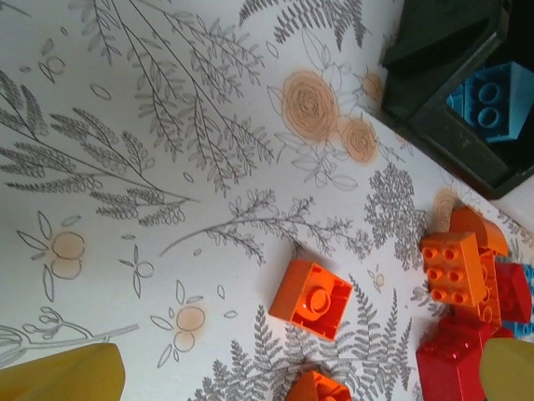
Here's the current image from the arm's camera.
Switching sharp focus from the stray orange brick seen at (x=311, y=300) to the red lego seen at (x=513, y=289), should the focus distance move nearer or farther? -> Farther.
If you cut the photo vertically between the stray orange brick seen at (x=311, y=300) and the red lego seen at (x=513, y=289), would the red lego seen at (x=513, y=289) be on the right-hand piece? -> Yes.
Would `dist(the red lego seen at (x=513, y=289)) > dist(the stray orange brick seen at (x=311, y=300))` evaluate to true, with dist measured from the camera? -> Yes.
A curtain drawn sideways across the camera's view hides the stray orange brick seen at (x=311, y=300) sooner than the red lego seen at (x=513, y=289). Was it drawn from the left or right? -> Left.
